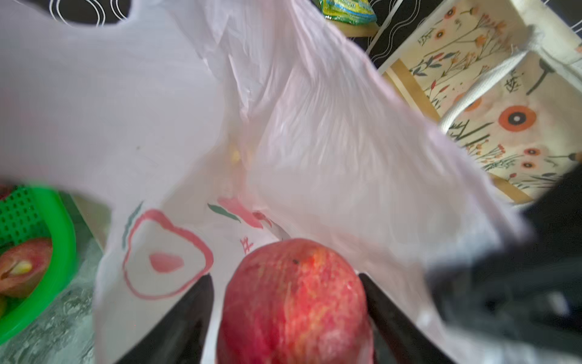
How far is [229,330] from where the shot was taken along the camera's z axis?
0.211ft

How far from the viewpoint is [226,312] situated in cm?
6.9

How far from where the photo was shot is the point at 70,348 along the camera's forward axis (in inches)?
9.15

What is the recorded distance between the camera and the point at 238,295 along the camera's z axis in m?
0.069

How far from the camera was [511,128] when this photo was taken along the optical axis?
0.245m

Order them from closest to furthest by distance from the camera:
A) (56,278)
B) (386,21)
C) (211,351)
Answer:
(211,351)
(56,278)
(386,21)

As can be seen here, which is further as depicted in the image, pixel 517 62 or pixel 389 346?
pixel 517 62

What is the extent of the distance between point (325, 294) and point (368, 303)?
0.025m

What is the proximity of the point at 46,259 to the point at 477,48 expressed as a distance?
548 mm

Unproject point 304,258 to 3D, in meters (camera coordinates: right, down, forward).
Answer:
(0.007, 0.030, 0.074)

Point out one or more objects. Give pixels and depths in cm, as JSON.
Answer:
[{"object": "apple", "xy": [293, 302], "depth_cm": 6.2}]

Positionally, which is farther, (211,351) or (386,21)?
(386,21)

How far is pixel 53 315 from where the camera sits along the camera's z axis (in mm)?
238

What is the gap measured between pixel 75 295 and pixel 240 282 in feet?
1.048

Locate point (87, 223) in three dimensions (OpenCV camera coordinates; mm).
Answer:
(-266, 66, 272)

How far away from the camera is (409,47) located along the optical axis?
309 mm

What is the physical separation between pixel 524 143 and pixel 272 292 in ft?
1.128

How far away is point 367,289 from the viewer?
3.19 inches
